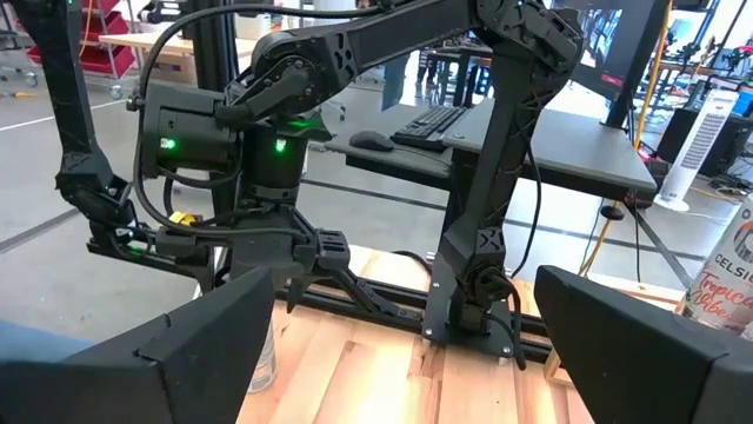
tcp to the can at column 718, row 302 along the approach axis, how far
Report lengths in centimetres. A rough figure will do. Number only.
15
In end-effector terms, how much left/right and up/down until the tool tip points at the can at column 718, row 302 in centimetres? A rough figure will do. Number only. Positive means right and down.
[+25, +11]
